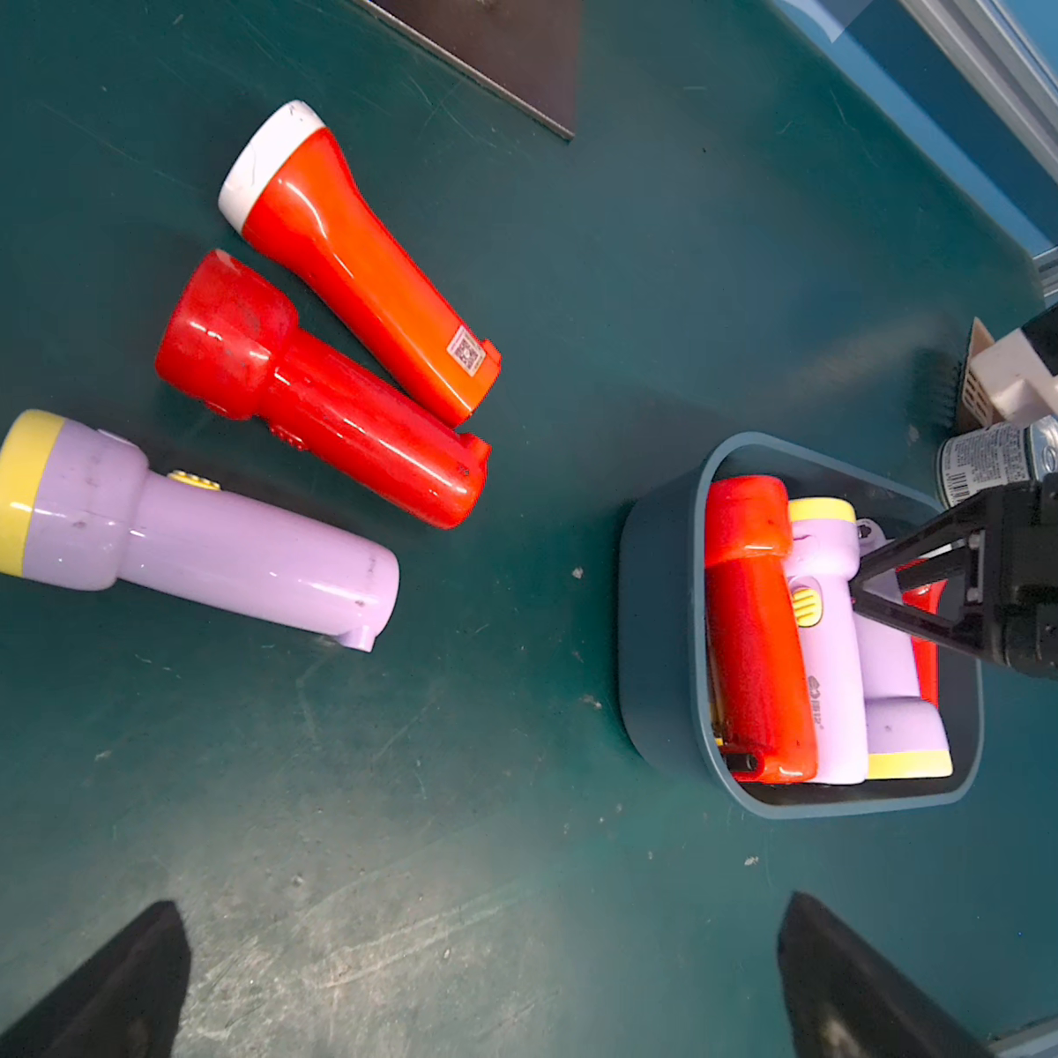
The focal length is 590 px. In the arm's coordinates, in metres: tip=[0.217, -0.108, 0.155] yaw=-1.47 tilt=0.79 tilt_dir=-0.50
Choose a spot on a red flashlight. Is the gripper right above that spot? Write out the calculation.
Red flashlight: at (236, 358)
Going straight down, the gripper lands at: (289, 760)
Gap right in the picture ≈ -0.030 m
Gap up in the picture ≈ 0.124 m
Picture right, in the arm's axes = (cos(yaw), sin(yaw)) = (cos(-1.47), sin(-1.47)) = (0.101, -0.995)
Picture up, in the arm's axes = (-sin(yaw), cos(yaw)) = (0.995, 0.101)
Move = gap right × picture right + gap up × picture up = -0.030 × (0.101, -0.995) + 0.124 × (0.995, 0.101) = (0.120, 0.042) m
Goal = tip + move = (0.217, -0.108) + (0.120, 0.042) = (0.337, -0.066) m
Distance to move = √(0.120² + 0.042²) = 0.127 m
Lined up (within 0.02 m)? 0.127 ≥ 0.02, so no
